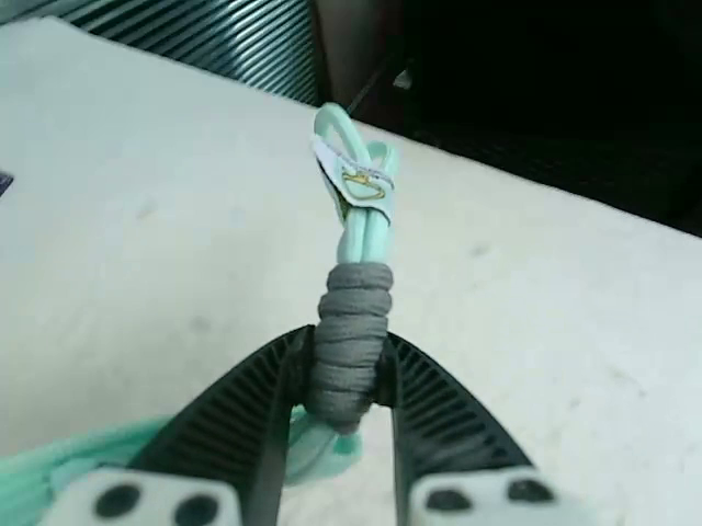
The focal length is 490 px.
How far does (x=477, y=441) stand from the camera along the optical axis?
0.300 feet

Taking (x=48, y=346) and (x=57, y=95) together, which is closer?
(x=48, y=346)

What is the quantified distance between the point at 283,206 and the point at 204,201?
0.068 meters

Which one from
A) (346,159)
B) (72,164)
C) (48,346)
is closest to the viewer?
(346,159)

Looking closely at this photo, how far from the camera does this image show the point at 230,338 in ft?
1.136

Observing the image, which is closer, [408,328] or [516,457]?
[516,457]

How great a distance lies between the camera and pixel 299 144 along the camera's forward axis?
47.3 centimetres

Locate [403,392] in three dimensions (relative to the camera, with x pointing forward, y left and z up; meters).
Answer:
(0.109, -0.009, -0.029)

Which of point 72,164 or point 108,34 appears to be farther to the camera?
point 108,34

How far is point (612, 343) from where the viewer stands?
0.357 m

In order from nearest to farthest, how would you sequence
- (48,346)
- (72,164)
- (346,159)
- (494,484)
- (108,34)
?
1. (494,484)
2. (346,159)
3. (48,346)
4. (72,164)
5. (108,34)

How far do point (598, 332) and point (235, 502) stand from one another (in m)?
0.346

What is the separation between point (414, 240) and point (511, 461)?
1.069 ft

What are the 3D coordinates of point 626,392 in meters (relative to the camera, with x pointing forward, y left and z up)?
(0.335, -0.180, -0.087)

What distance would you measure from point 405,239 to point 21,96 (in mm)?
427

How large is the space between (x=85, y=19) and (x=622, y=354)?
2.695ft

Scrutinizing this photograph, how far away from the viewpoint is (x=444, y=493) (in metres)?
0.078

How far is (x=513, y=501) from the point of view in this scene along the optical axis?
0.076 metres

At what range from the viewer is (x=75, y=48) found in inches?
22.25

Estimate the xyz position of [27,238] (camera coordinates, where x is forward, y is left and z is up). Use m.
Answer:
(0.392, 0.263, 0.020)

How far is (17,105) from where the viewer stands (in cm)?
49.8

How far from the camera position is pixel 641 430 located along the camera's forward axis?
1.048ft

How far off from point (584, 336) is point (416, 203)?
0.171 metres
